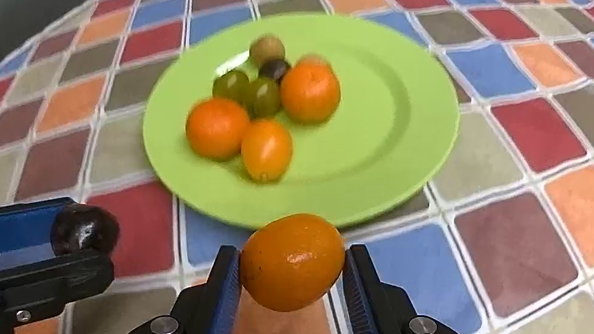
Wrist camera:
Of the green plate and the smaller orange at x=268, y=145, which is a longer way from the camera?
a) the smaller orange b) the green plate
b
Determine the physical width of the smaller orange at x=268, y=145.
a) 3 cm b) 1 cm
a
Quick check: how far is the green plate at x=389, y=134 from the smaller orange at x=268, y=145?
a) 8 cm b) 80 cm c) 18 cm d) 38 cm
a
